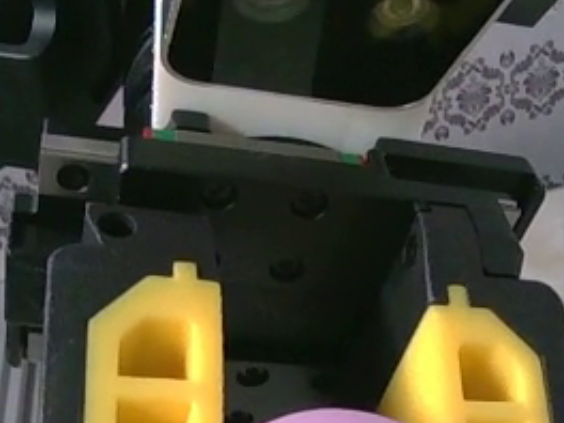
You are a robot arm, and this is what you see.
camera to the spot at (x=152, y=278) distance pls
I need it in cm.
12.5

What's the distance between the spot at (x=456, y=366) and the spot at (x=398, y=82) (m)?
0.045

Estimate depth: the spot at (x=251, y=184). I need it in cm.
14.4

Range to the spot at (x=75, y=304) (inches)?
4.7

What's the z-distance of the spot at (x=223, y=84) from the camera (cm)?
12.8

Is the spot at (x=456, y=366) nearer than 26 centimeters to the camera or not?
Yes.

